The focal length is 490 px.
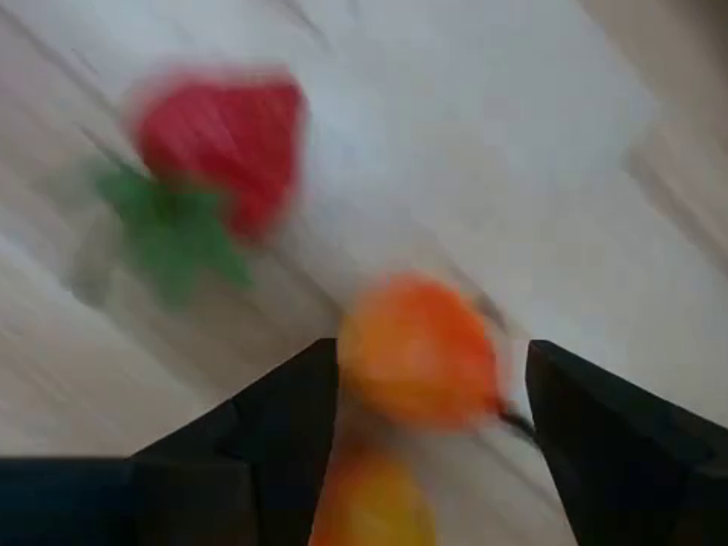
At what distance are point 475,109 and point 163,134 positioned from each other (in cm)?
7.1

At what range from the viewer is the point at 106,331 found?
0.359 ft

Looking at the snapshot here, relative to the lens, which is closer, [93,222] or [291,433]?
[291,433]

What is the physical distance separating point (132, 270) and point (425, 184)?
0.069 meters

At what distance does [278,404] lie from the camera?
2.90 inches

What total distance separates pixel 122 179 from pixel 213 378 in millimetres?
47

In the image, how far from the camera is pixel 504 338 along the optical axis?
0.406ft

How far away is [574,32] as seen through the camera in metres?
0.124

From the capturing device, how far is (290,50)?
114 mm

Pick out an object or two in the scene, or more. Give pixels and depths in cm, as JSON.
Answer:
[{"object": "strawberry", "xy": [228, 134], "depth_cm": 9.7}, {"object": "orange fruit", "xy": [417, 352], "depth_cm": 10.3}]

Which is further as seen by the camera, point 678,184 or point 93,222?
point 678,184

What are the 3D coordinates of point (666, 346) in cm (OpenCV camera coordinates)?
(8.3, 2.0, 13.1)

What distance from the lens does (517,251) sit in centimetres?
12.4

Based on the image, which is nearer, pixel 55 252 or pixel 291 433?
pixel 291 433

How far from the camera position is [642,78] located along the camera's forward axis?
127mm

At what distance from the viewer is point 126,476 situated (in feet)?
0.119

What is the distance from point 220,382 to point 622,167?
0.114 meters

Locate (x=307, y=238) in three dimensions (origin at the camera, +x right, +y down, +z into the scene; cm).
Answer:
(-1.3, -0.8, 11.5)
